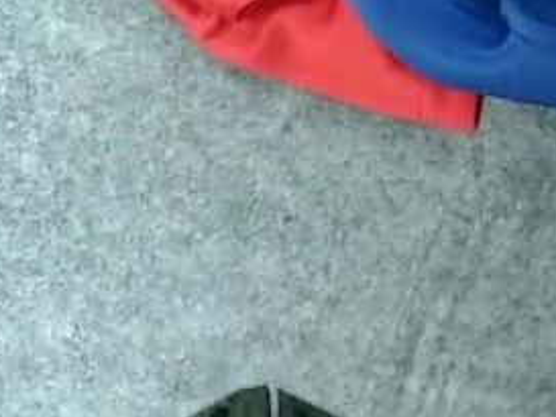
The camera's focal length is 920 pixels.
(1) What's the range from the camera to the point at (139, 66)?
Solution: 11.7 in.
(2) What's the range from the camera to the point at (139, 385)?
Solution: 11.2 in.
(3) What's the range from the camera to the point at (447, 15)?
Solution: 9.8 in.
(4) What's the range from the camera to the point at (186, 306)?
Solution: 11.2 in.
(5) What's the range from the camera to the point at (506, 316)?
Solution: 10.6 in.
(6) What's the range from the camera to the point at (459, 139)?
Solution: 11.0 in.
